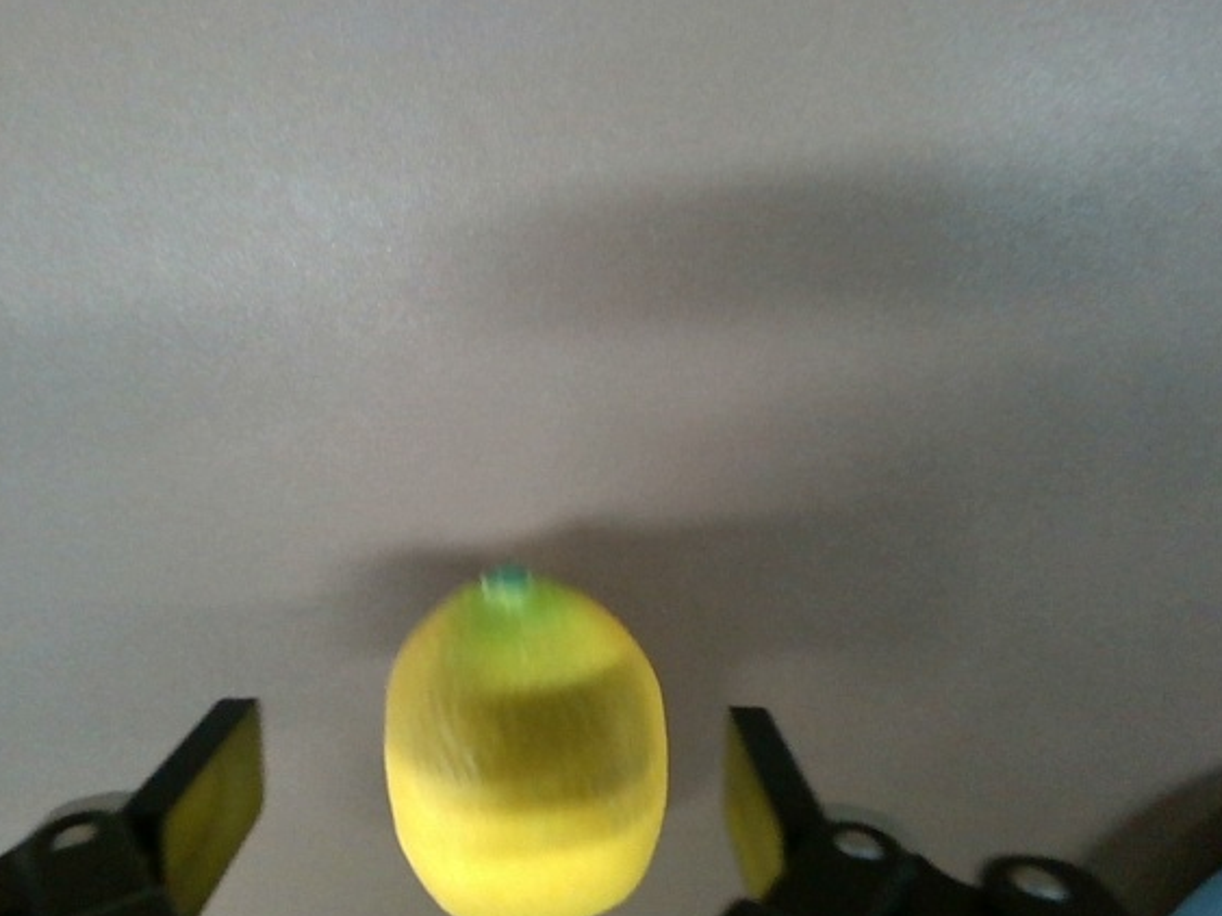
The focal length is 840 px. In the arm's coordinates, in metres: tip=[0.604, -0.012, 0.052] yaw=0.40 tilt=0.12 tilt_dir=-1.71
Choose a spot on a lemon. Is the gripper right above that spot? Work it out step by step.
Lemon: at (524, 697)
Where the gripper would land: (494, 752)
Gap right in the image ~ 0.007 m
Gap up in the image ~ 0.018 m
Image right, in the arm's axes = (cos(yaw), sin(yaw)) = (cos(0.40), sin(0.40)) = (0.921, 0.389)
Image up, in the arm's axes = (-sin(yaw), cos(yaw)) = (-0.389, 0.921)
Move = gap right * image right + gap up * image up = 0.007 * (0.921, 0.389) + 0.018 * (-0.389, 0.921) = (-0.001, 0.019) m
New position = tip + move = (0.604, -0.012) + (-0.001, 0.019) = (0.603, 0.007) m
Length of the move = sqrt((-0.001)**2 + 0.019**2) = 0.019 m
Lined up (within 0.02 m)? 0.019 < 0.02, so yes
